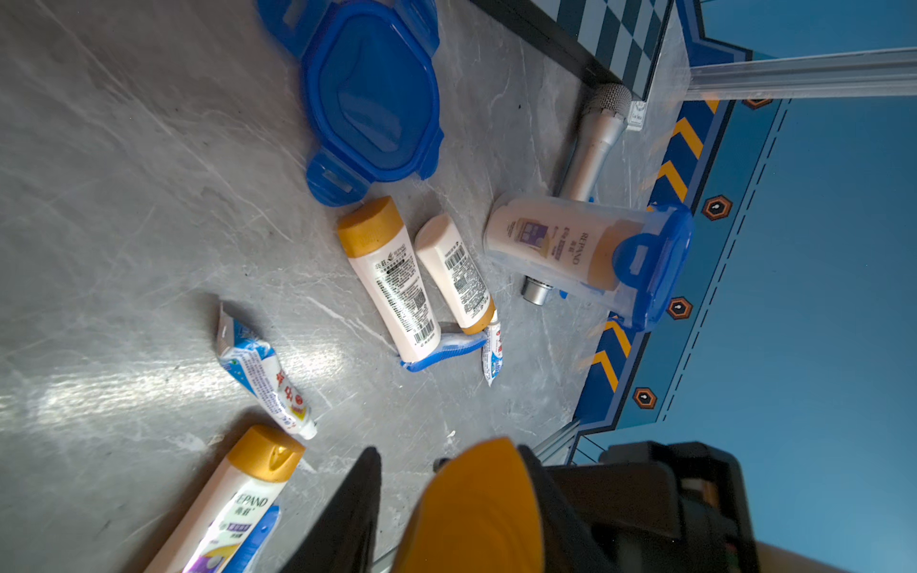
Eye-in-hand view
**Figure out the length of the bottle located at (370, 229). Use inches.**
I'd guess 4.6 in.

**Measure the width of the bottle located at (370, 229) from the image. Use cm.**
Somewhere near 3.6 cm.

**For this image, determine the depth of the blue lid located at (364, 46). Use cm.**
17.2 cm from the camera.

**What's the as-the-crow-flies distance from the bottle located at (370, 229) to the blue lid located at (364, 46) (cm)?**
Roughly 9.1 cm in a straight line.

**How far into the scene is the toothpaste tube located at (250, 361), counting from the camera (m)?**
Depth: 0.174 m.

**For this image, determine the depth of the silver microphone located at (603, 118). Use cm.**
The camera is 33.3 cm from the silver microphone located at (603, 118).

